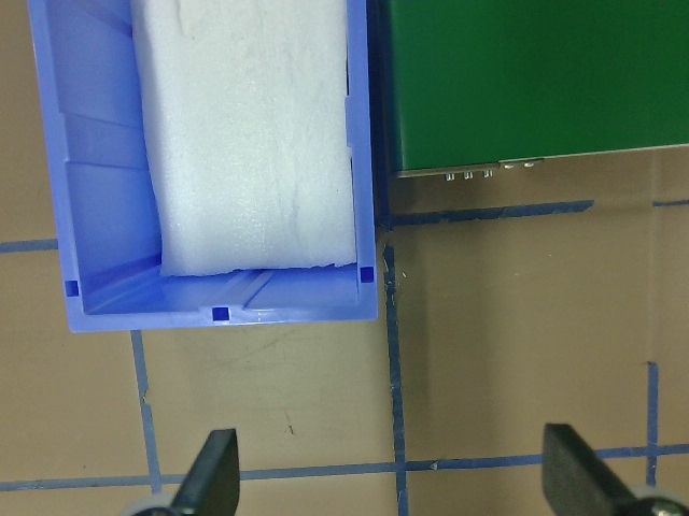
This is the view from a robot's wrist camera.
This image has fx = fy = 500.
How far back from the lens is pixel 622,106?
Its depth is about 35.9 cm.
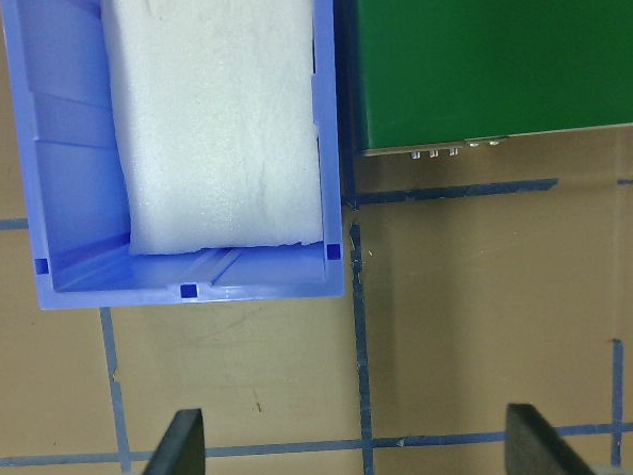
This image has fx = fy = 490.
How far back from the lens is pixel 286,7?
Its depth is about 39.4 cm.
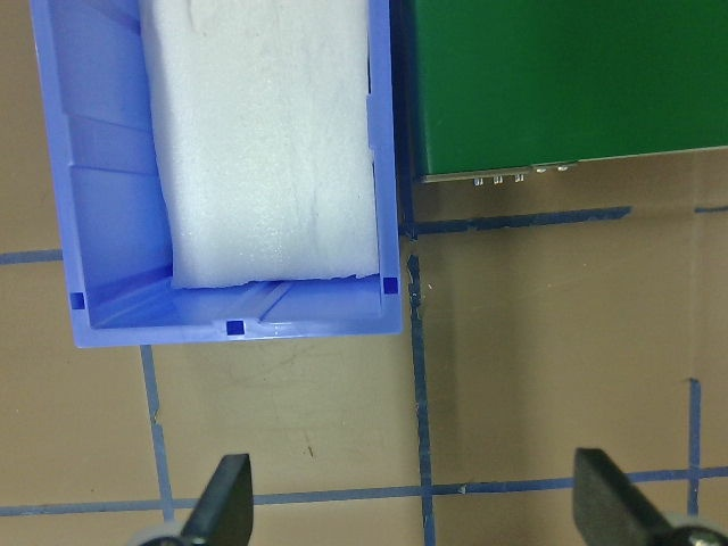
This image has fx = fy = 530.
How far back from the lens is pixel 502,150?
Its depth is about 36.3 cm.
